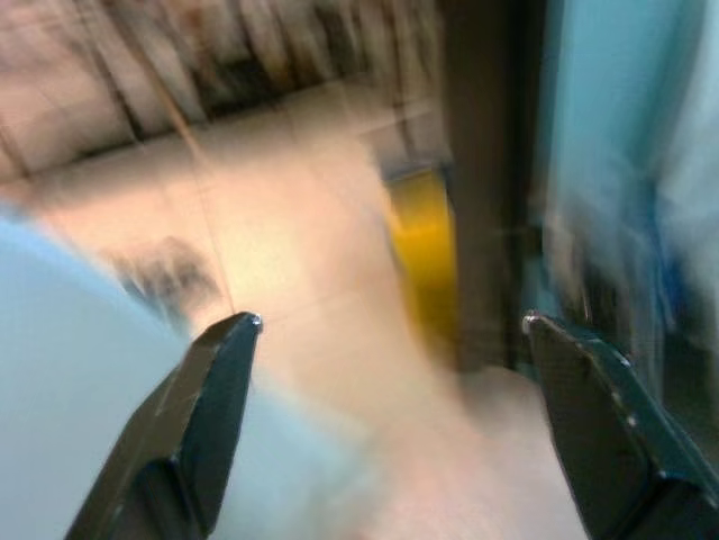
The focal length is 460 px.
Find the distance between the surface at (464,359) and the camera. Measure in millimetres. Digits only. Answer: 810
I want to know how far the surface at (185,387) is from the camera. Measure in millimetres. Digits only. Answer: 78
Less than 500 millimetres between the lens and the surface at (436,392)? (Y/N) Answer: N
